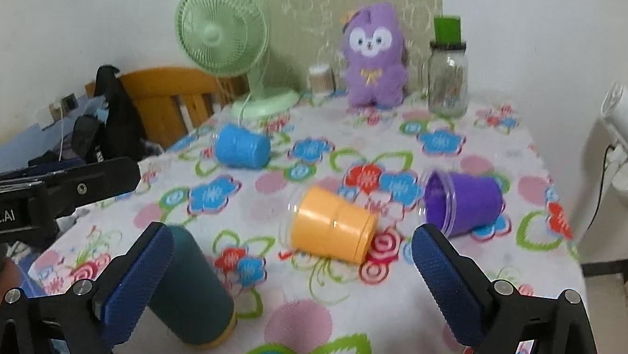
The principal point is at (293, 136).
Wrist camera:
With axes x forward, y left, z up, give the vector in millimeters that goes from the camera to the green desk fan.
(523, 143, 239)

